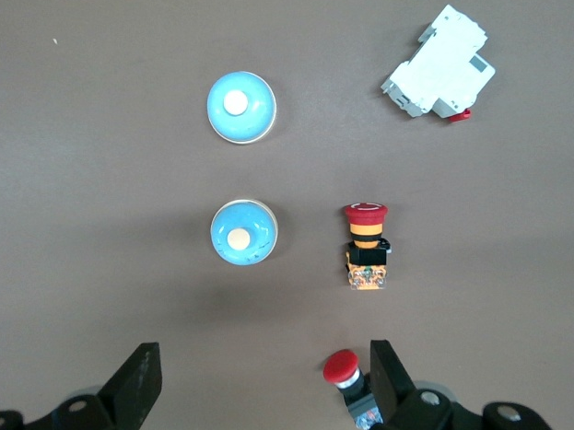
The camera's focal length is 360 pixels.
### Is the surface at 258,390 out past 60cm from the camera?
No

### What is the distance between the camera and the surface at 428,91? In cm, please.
29.4

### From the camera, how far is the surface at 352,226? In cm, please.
32.3

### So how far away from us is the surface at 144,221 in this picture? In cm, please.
35.3

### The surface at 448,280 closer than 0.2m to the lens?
No

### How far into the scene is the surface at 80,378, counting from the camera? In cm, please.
38.1

